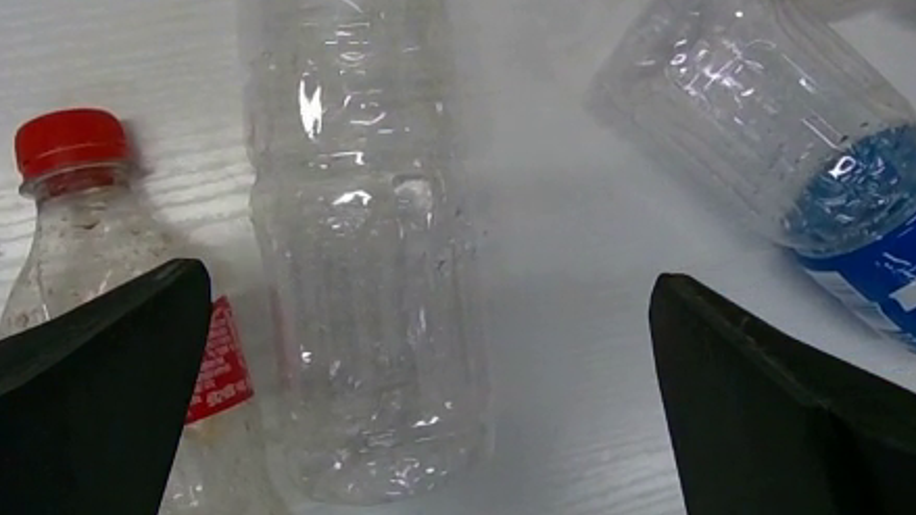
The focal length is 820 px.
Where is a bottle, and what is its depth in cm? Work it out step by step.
Pixel: (359, 217)
Edge pixels: (249, 146), (454, 124)
Size in pixels = sqrt((454 - 249)**2 + (146 - 124)**2) = 206 px
Physical size ~ 6.9 cm
Depth = focal length * physical size / size in pixels = 820 * 6.9 / 206 = 27.5 cm
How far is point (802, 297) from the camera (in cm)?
31.1
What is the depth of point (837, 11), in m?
0.322
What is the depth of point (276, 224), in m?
0.253
